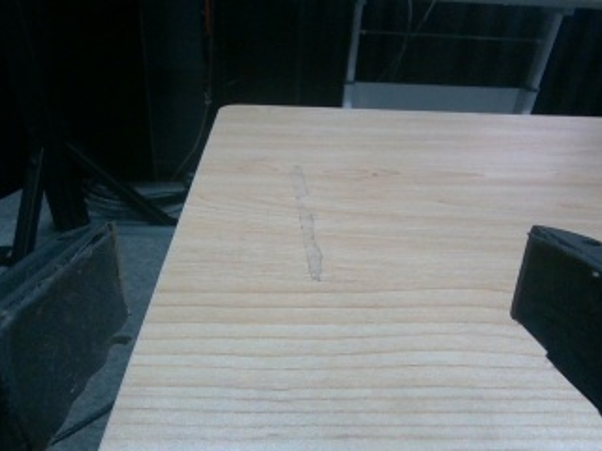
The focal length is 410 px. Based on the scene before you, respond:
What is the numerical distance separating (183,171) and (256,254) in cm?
140.6

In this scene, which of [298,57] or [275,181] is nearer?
[275,181]

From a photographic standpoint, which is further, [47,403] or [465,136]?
[465,136]

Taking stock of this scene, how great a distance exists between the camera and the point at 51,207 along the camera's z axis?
118.9 cm

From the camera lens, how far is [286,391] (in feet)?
0.511

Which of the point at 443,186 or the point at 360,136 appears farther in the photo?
the point at 360,136

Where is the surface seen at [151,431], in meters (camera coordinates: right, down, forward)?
(-0.052, 0.071, 0.138)

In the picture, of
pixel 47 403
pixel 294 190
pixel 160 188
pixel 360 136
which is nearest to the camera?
pixel 47 403

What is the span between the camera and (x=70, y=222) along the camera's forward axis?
1223 mm

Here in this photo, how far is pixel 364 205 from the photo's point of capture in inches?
11.31

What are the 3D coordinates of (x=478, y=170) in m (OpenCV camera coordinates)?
(0.151, -0.047, 0.356)

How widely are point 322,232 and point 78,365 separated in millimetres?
190

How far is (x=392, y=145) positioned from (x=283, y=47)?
4.992 feet

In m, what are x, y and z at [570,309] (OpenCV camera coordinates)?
(0.051, 0.016, 0.080)

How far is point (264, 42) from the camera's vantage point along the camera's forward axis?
1729 mm

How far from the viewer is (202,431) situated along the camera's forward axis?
0.139 metres

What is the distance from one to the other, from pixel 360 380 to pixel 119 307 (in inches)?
4.24

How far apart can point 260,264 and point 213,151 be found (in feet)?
0.558

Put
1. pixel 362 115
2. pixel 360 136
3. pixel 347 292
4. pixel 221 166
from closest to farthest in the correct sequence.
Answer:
pixel 347 292 → pixel 221 166 → pixel 360 136 → pixel 362 115

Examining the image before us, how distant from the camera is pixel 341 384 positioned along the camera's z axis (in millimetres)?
161

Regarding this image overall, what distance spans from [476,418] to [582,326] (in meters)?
0.093

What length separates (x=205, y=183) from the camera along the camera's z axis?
0.301 m

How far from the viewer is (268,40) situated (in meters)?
1.726
